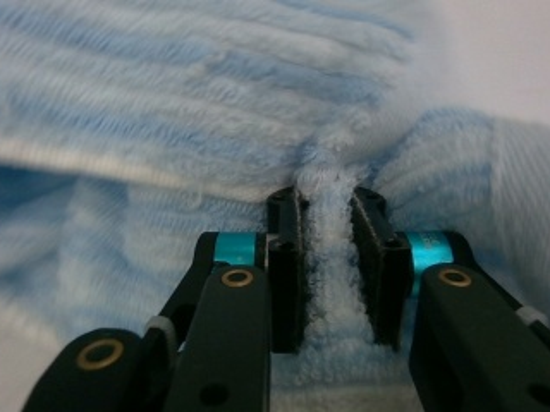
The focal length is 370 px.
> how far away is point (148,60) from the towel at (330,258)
About 8.7 centimetres apart.
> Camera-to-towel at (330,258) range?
Maybe 9.4 centimetres.
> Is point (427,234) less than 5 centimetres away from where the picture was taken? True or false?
false
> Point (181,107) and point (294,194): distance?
Just about 4.9 centimetres.
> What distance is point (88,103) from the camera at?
Maybe 12.1 centimetres.
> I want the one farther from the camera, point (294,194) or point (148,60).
Point (148,60) is deeper.
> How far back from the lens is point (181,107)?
Point (181,107) sits about 12.0 centimetres away.
